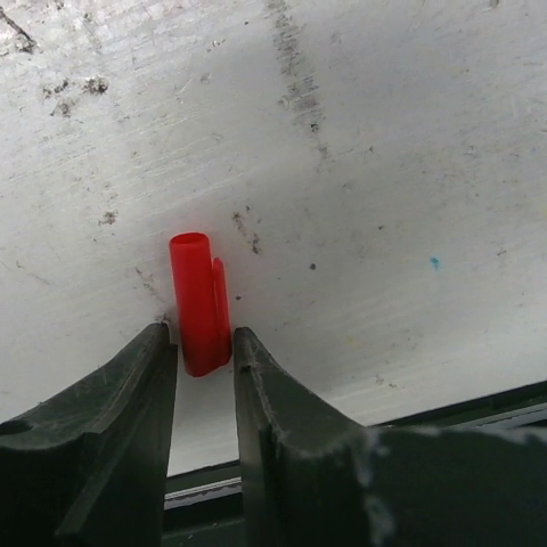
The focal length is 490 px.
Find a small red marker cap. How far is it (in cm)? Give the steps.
Pixel: (195, 300)
Edge pixels: (177, 306), (226, 301)
Size in the image = √((226 - 177)² + (306 - 301)²) = 49 px
Actual size ≈ 1.4 cm
Distance = focal length · actual size / size in the image = 490 · 1.4 / 49 = 14.0 cm
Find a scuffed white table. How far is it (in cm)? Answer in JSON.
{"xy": [419, 170], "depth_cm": 12.9}
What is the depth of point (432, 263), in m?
0.14
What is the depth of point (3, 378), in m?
0.16
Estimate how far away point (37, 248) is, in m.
0.14
